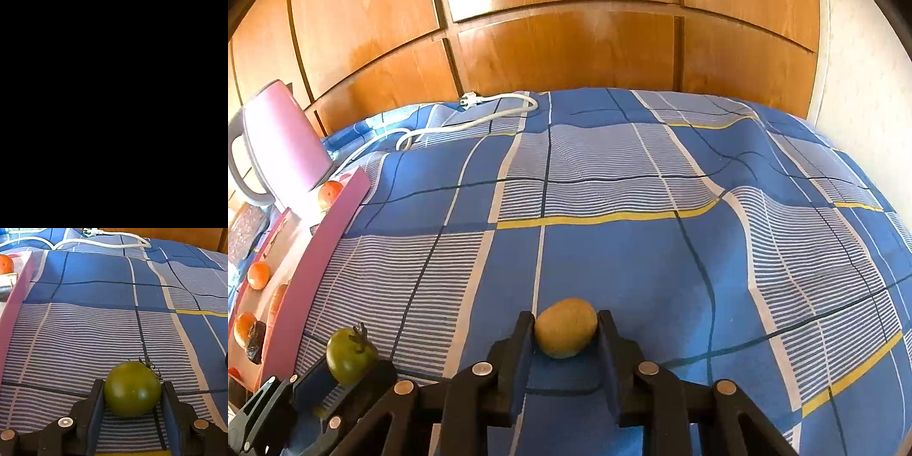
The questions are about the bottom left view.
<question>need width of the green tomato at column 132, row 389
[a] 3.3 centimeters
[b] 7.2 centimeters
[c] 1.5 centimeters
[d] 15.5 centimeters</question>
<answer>a</answer>
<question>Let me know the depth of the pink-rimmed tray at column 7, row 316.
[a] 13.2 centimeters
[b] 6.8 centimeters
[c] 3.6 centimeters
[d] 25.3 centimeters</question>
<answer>a</answer>
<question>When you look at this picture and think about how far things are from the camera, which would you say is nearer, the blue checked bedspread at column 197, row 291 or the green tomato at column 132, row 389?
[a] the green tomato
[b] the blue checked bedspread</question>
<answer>a</answer>
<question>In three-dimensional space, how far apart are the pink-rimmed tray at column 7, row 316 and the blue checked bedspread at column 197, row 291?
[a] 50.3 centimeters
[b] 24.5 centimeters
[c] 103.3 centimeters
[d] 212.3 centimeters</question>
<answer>b</answer>
